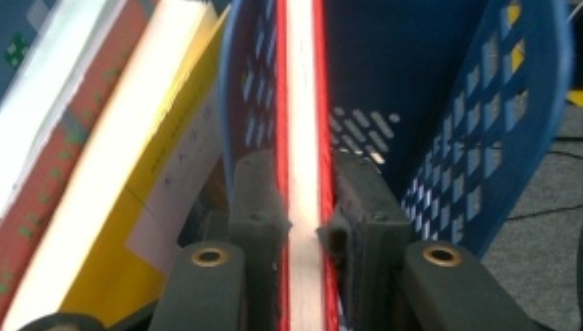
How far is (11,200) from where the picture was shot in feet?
0.408

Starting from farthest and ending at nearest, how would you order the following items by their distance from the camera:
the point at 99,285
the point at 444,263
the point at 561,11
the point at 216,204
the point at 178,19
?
the point at 216,204 > the point at 178,19 > the point at 99,285 > the point at 561,11 > the point at 444,263

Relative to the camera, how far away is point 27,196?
5.13 inches

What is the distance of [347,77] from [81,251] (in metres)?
0.156

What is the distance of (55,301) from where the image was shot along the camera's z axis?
0.132 metres

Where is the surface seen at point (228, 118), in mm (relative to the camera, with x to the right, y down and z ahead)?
(-15, -11, 102)

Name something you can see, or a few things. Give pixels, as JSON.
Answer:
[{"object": "red book", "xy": [299, 65]}]

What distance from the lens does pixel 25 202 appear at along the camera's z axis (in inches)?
5.13

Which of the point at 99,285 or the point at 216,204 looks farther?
the point at 216,204

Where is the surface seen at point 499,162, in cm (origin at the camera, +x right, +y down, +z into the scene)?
(6.4, -0.1, 14.0)

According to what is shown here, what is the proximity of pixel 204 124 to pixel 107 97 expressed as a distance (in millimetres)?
46

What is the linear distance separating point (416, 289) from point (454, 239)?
0.117 m

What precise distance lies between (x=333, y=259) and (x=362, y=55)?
5.93 inches

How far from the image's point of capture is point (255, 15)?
119 mm

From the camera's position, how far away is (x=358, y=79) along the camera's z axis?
0.769ft

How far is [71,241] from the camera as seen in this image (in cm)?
14.0

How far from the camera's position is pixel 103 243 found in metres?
0.146
